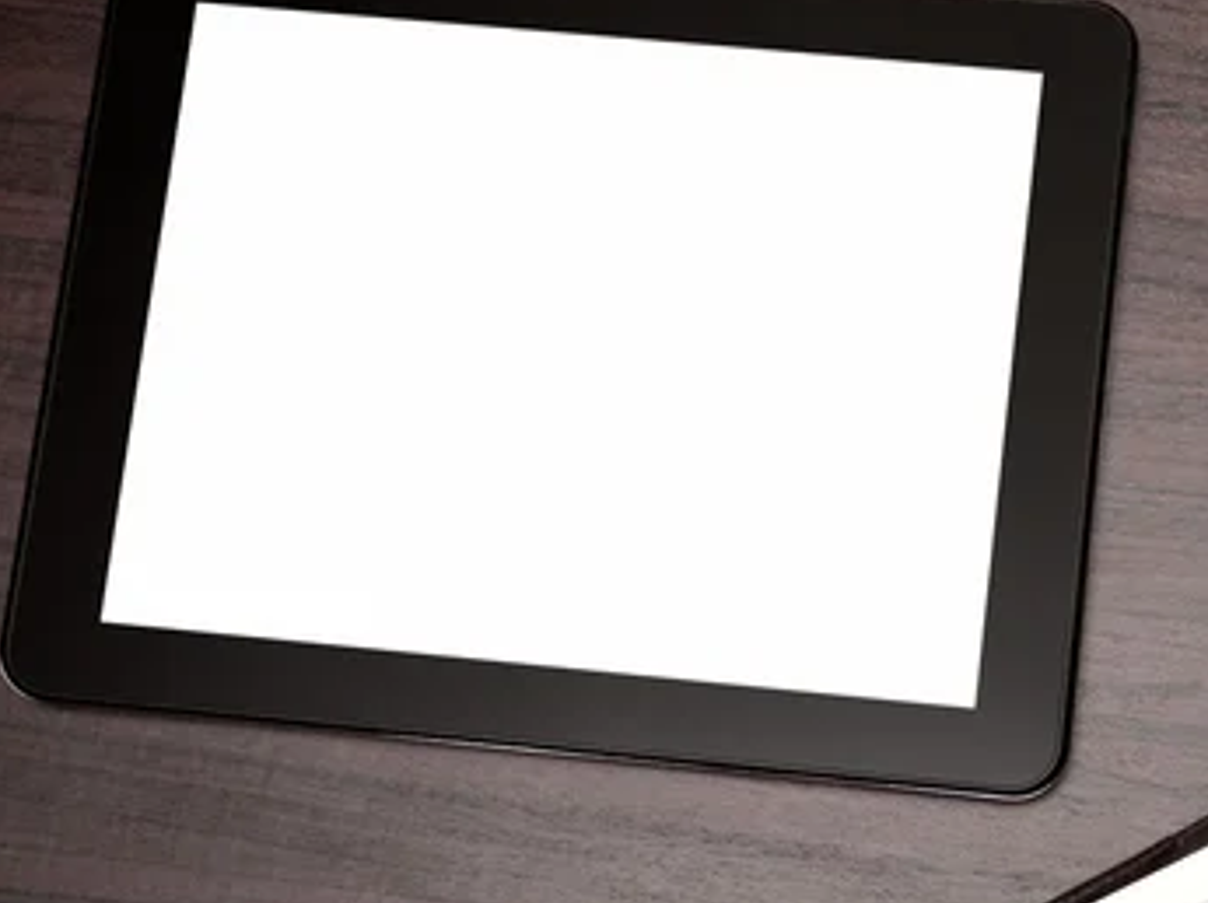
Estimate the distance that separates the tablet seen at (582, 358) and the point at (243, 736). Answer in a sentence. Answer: Taking depth into account, the tablet seen at (582, 358) and the point at (243, 736) are 118 millimetres apart.
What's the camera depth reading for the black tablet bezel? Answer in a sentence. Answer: The distance between the lens and the black tablet bezel is 690 millimetres.
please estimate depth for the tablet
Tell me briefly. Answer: From the lens, the tablet is about 701 millimetres away.
